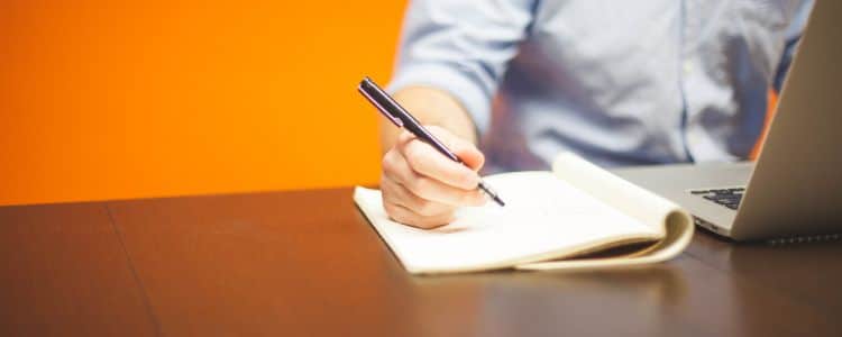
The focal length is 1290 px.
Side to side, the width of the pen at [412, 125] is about 10 mm.
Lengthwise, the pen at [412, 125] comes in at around 140 mm.
